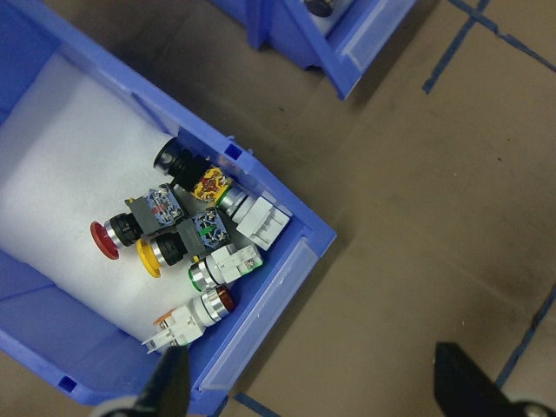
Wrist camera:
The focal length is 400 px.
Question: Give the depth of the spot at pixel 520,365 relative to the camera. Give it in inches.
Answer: 16.3 in.

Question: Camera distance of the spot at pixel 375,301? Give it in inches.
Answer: 16.1 in.

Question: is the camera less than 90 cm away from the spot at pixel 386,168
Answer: Yes.

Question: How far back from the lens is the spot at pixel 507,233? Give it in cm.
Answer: 41.7 cm.

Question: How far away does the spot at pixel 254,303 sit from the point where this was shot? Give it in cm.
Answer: 31.9 cm.

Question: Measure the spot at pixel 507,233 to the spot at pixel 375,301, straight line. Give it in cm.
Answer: 15.6 cm.

